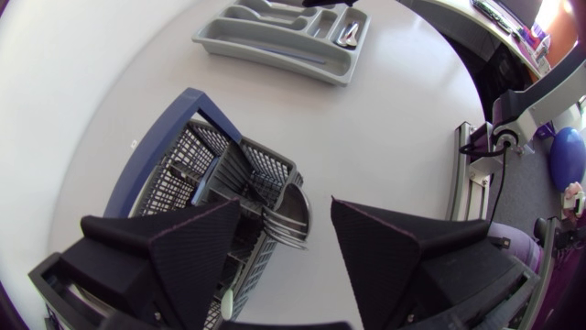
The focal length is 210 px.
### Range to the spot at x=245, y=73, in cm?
That's 40.5 cm.

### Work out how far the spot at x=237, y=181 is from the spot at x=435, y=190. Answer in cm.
They're about 32.2 cm apart.

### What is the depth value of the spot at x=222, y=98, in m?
That's 0.385 m.

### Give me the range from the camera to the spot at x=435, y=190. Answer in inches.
The spot at x=435, y=190 sits about 11.2 in away.

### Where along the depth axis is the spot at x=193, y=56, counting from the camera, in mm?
I'd say 450 mm.

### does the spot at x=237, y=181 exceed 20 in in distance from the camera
nope

